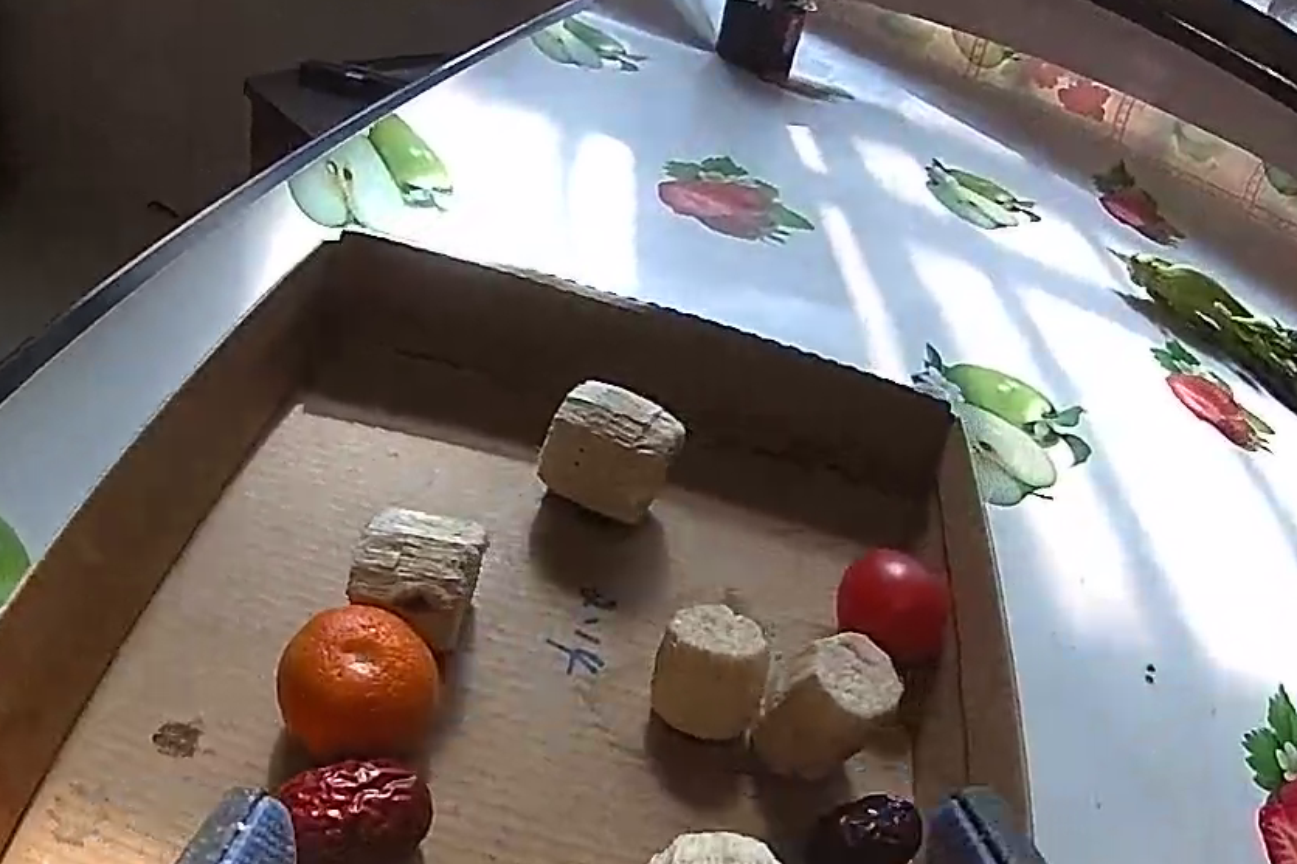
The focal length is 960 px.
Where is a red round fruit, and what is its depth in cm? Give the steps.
Pixel: (895, 602)
Edge pixels: (845, 572), (942, 633)
Apparent size = √((942 - 845)² + (633 - 572)²) = 115 px
Actual size ≈ 2.9 cm
Distance = focal length × actual size / apparent size = 960 × 2.9 / 115 = 24.2 cm
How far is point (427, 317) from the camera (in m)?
0.282
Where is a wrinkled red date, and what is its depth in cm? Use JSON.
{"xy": [352, 805], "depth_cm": 16.6}
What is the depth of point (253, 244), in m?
0.289
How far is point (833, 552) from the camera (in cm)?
26.9
